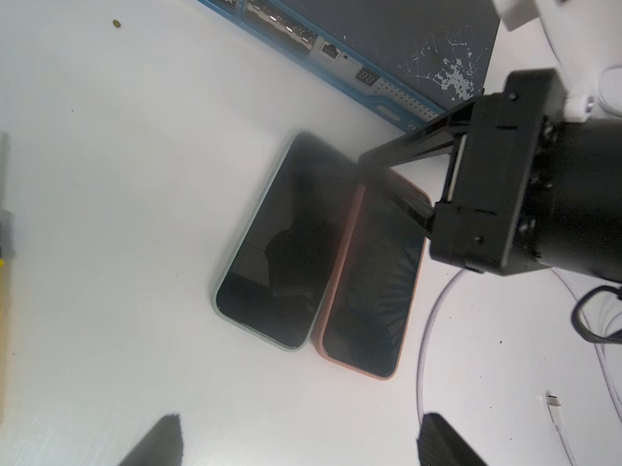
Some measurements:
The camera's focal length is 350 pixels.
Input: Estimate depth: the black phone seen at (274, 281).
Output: ~243mm.
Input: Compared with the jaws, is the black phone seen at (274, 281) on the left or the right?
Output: Left.
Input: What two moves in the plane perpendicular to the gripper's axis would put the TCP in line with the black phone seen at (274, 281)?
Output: 17mm to the left and 51mm down.
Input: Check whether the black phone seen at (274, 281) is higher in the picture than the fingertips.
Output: Yes.
